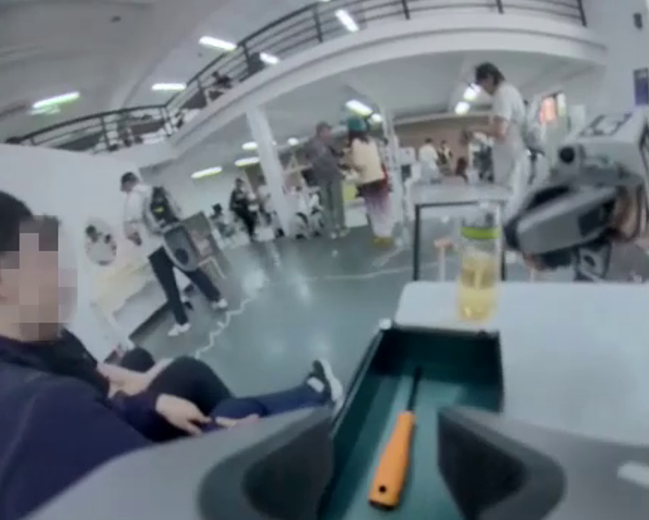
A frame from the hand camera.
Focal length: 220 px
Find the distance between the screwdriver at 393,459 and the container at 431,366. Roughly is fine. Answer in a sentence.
It comes to 13 cm.
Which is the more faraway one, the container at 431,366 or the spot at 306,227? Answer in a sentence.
The spot at 306,227 is more distant.
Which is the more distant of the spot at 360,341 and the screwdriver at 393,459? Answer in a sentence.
That would be the spot at 360,341.
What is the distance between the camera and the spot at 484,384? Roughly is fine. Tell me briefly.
Around 20 cm.
